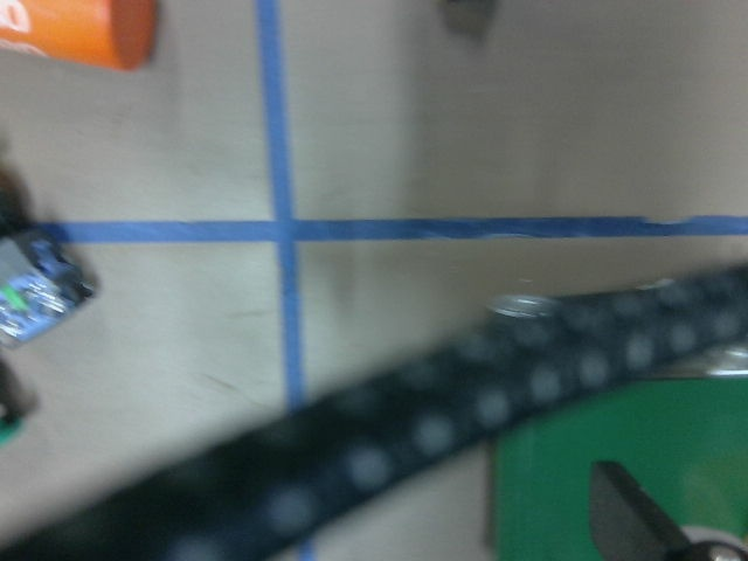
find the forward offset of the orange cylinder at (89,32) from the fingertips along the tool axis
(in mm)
Approx. 52 mm.

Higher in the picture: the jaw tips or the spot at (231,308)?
The spot at (231,308).

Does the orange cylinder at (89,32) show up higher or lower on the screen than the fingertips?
Higher.

